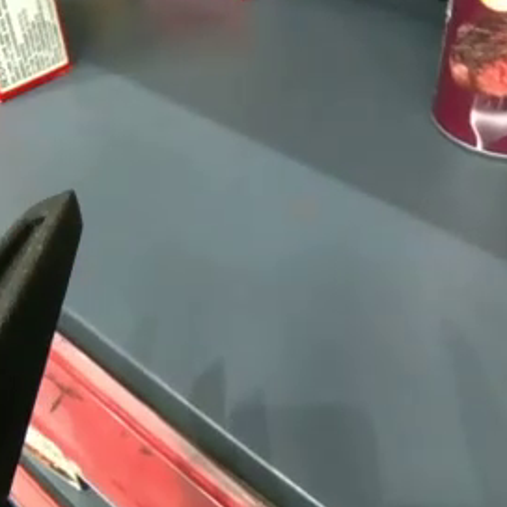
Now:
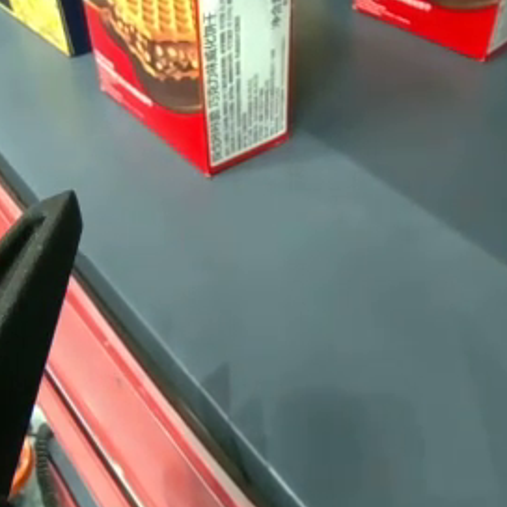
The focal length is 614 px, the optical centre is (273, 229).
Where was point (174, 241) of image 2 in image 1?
out of view
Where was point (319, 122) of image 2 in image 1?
[103, 54]
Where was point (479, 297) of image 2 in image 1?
[221, 159]
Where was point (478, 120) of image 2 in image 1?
[234, 39]
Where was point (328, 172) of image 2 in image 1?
[106, 89]
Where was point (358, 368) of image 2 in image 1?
[121, 216]
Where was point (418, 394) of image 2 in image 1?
[167, 226]
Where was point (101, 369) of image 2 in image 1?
out of view
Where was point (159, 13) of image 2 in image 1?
out of view
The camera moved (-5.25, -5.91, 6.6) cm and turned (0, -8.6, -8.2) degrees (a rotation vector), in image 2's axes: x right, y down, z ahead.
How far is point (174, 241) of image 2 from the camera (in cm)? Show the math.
In image 1: out of view, so can't triangulate
Depth by eye ≈ 24.4 cm
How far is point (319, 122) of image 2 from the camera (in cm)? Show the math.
In image 1: (103, 54)
Lens distortion: small
Corrected for the turn = (103, 54) rotated by (0, 8.6, 8.2) degrees = (224, 43)
Disparity in x = 224 − 319 = -95 px
Pixels from centre = 224 − 273 = -49 px
Depth = (focal length × move right − pixels from centre × move ahead) ÷ disparity = (614 × (-5.25) − (-49) × 6.6) ÷ (-95) = (-3223.5 − (-323.4)) ÷ (-95) = -2900.1 ÷ (-95) = 30.5 cm
